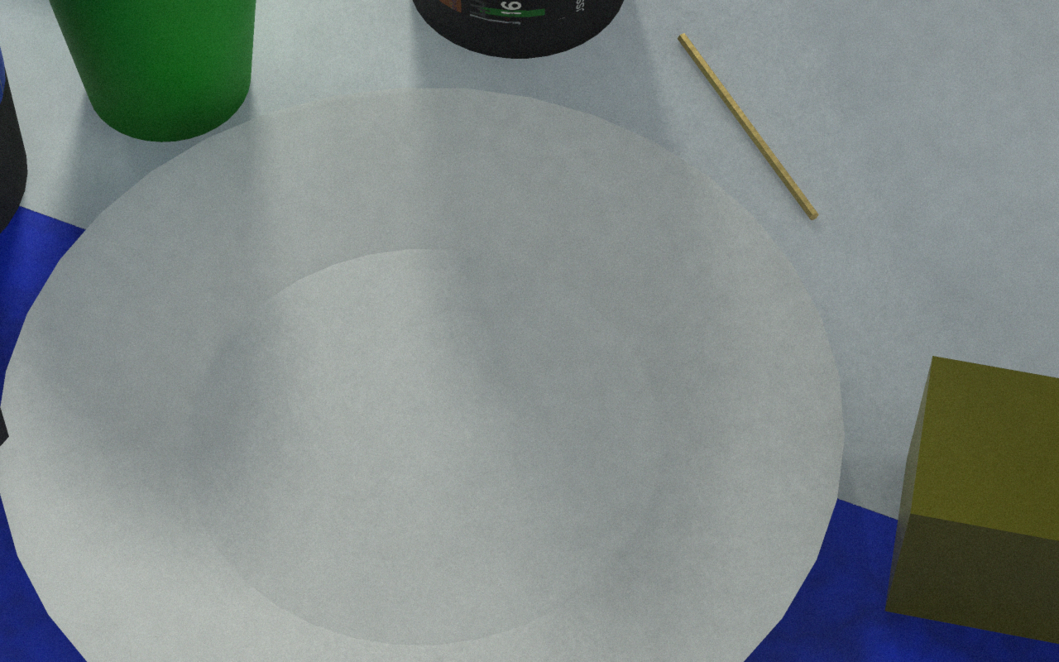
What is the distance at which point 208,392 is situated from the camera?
652 mm

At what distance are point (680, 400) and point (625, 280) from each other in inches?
1.63

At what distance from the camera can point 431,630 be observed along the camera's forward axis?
610mm

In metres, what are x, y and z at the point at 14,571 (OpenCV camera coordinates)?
(-0.132, 0.062, 0.624)

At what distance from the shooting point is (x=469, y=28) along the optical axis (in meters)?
0.72

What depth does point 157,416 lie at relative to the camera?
644mm

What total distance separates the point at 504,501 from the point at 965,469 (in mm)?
121

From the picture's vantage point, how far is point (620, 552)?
624 millimetres

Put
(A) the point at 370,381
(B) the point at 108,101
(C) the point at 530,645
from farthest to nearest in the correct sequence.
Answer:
(B) the point at 108,101 → (A) the point at 370,381 → (C) the point at 530,645

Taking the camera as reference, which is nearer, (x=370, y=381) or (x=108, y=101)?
(x=370, y=381)

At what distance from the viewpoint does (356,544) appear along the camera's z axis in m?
0.62

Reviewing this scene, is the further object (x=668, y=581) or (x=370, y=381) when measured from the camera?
(x=370, y=381)

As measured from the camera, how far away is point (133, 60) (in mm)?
673

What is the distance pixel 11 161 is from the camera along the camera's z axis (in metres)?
0.68

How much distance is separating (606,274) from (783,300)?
0.168 ft

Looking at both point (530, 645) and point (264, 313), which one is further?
point (264, 313)

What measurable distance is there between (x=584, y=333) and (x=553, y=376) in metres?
0.02

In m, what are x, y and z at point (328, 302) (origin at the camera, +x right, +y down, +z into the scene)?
(-0.056, -0.008, 0.670)

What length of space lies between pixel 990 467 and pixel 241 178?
227 millimetres

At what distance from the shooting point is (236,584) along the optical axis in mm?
616

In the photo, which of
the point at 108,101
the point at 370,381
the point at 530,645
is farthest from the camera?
the point at 108,101

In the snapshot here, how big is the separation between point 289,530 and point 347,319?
0.07 m

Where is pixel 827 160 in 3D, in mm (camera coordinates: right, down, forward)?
(87, -50, 707)
